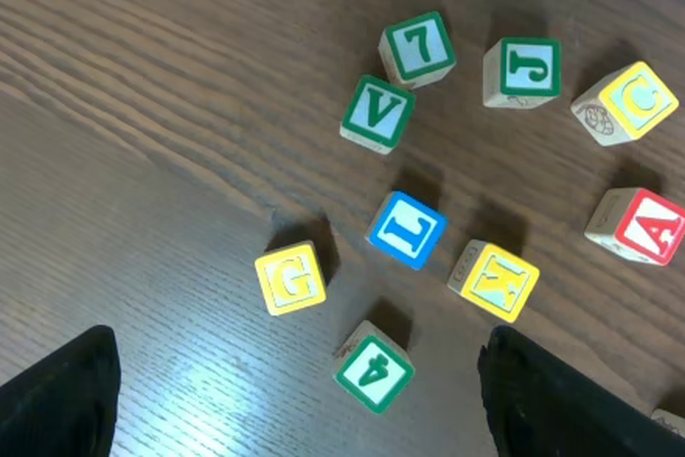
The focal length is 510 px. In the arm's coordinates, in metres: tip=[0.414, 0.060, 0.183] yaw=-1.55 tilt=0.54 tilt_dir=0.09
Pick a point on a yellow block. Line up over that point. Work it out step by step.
Yellow block: at (289, 277)
Where the gripper would land: (304, 271)
Offset right in the picture: about -0.007 m
Offset up in the picture: about -0.003 m
Picture right, in the arm's axes = (cos(yaw), sin(yaw)) = (cos(-1.55), sin(-1.55)) = (0.021, -1.000)
Picture up, in the arm's axes = (-sin(yaw), cos(yaw)) = (1.000, 0.021)
Move = offset right * picture right + offset up * picture up = -0.007 * (0.021, -1.000) + (-0.003) * (1.000, 0.021) = (-0.003, 0.007) m
New position = tip + move = (0.414, 0.060) + (-0.003, 0.007) = (0.411, 0.067) m
Distance to move = sqrt((-0.003)^2 + 0.007^2) = 0.008 m
Lined up already (within 0.02 m)? 0.008 < 0.02, so yes
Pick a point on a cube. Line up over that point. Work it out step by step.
Cube: at (413, 45)
Where the gripper would land: (304, 271)
Offset right in the picture: about 0.054 m
Offset up in the picture: about 0.115 m
Picture right, in the arm's axes = (cos(yaw), sin(yaw)) = (cos(-1.55), sin(-1.55)) = (0.021, -1.000)
Picture up, in the arm's axes = (-sin(yaw), cos(yaw)) = (1.000, 0.021)
Move = offset right * picture right + offset up * picture up = 0.054 * (0.021, -1.000) + 0.115 * (1.000, 0.021) = (0.116, -0.052) m
New position = tip + move = (0.414, 0.060) + (0.116, -0.052) = (0.530, 0.008) m
Distance to move = sqrt(0.116^2 + (-0.052)^2) = 0.127 m
Lined up already (within 0.02 m)? 0.127 >= 0.02, so no
